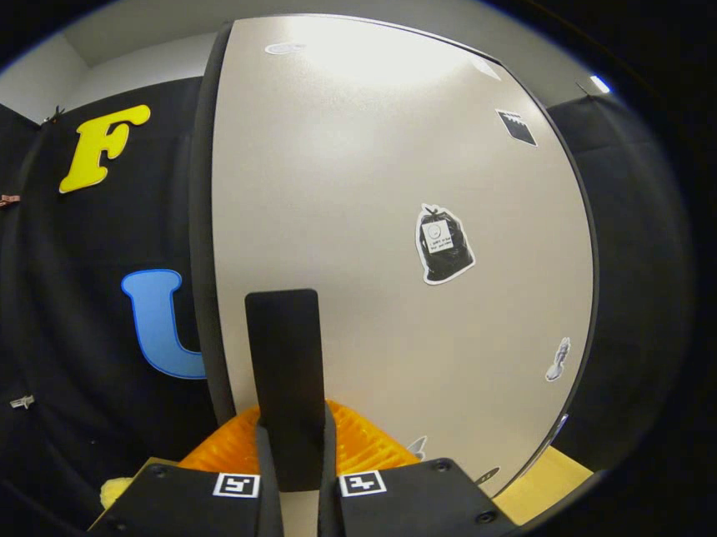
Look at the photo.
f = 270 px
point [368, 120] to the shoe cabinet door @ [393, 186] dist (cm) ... 6
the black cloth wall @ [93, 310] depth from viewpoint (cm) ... 39
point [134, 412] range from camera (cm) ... 39
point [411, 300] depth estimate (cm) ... 16
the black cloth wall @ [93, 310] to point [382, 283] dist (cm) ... 65
